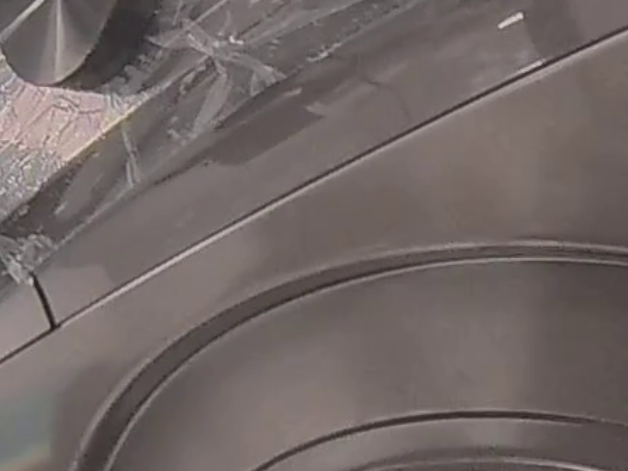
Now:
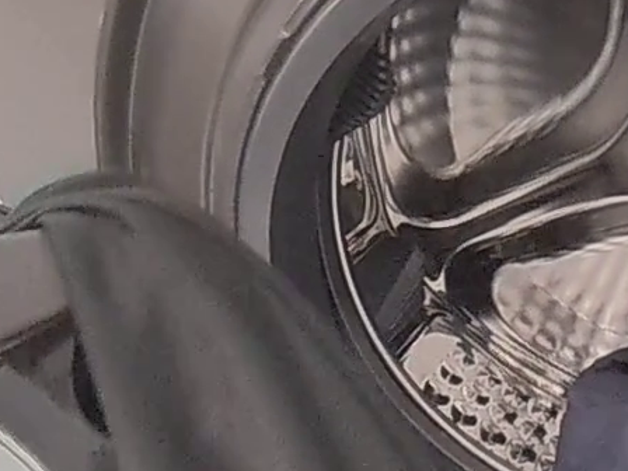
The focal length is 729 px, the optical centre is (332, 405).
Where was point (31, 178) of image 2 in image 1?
out of view
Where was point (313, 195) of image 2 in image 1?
out of view
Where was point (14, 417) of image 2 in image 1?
out of view
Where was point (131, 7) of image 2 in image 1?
out of view
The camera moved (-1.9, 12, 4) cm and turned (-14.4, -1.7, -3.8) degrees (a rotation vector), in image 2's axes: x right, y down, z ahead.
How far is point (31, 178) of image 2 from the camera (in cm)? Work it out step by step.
In image 1: out of view, so can't triangulate
Depth: about 35.0 cm
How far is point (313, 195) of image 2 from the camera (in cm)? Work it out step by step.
In image 1: out of view, so can't triangulate
Depth: about 32.4 cm
